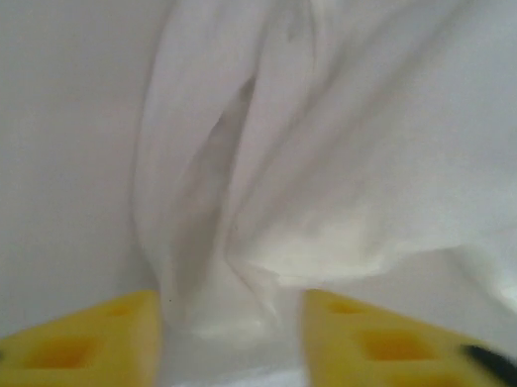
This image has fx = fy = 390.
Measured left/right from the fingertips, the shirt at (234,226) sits 0.3 cm right.
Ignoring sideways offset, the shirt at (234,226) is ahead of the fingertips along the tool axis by 7.6 cm.
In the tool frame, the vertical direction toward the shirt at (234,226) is down.
